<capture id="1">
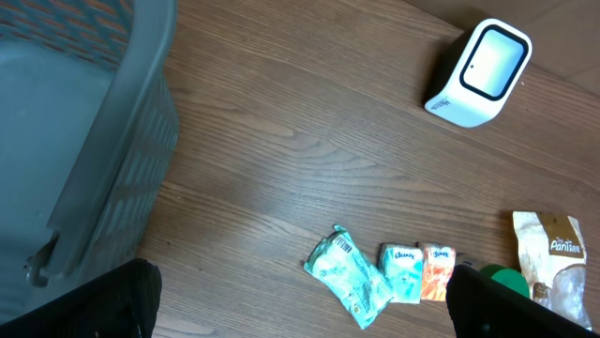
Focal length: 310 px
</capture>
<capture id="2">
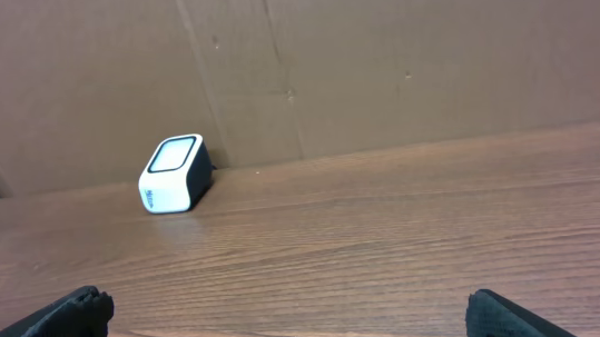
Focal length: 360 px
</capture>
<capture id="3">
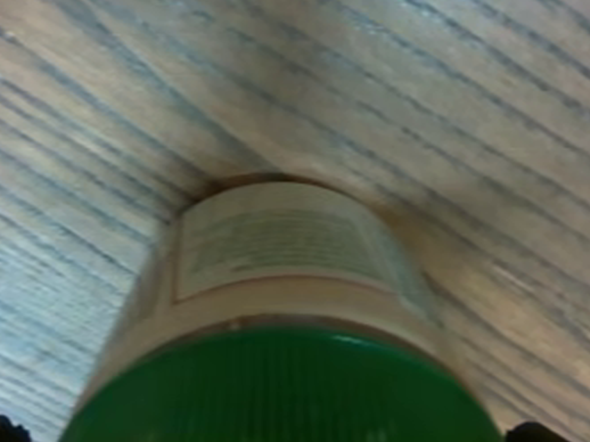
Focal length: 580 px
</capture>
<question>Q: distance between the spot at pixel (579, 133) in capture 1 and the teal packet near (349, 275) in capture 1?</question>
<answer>~47.6 cm.</answer>
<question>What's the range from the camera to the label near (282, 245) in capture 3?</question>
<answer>~9.2 cm.</answer>
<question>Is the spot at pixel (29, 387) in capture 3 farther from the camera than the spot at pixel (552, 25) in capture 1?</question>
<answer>Nope.</answer>
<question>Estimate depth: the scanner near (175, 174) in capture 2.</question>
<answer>~55.9 cm.</answer>
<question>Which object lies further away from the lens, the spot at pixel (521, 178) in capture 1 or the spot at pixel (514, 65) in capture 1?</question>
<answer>The spot at pixel (521, 178) in capture 1.</answer>
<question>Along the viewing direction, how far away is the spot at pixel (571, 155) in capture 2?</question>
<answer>~46.8 cm.</answer>
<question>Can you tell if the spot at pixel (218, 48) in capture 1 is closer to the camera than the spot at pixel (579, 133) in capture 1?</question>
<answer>Yep.</answer>
